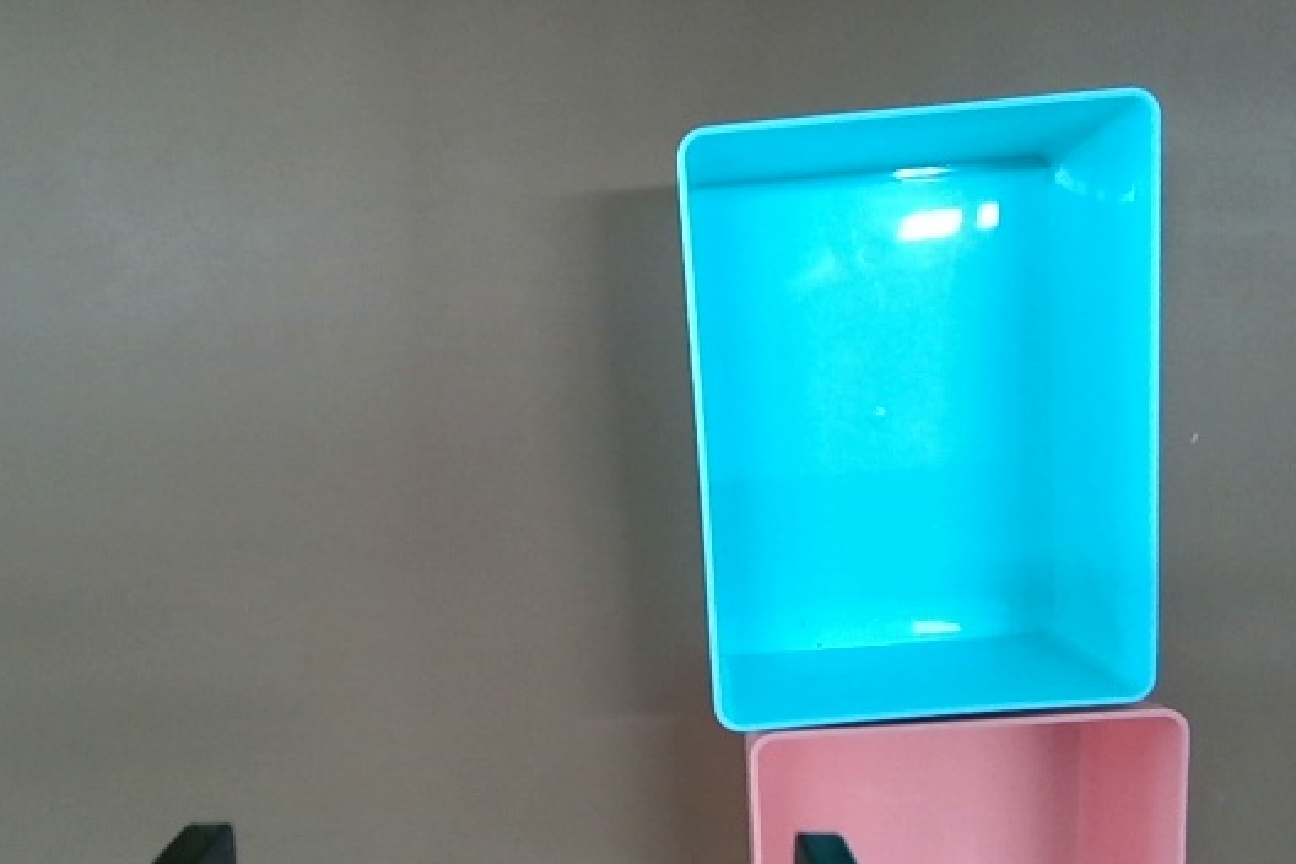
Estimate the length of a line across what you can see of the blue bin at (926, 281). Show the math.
Actual size ≈ 25.1 cm
Opposite edges: (698, 426), (1156, 395)
Size in the image = √((1156 - 698)² + (426 - 395)²) = 459 px
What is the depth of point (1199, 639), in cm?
60.8
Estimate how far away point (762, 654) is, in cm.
61.9
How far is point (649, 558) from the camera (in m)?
0.61
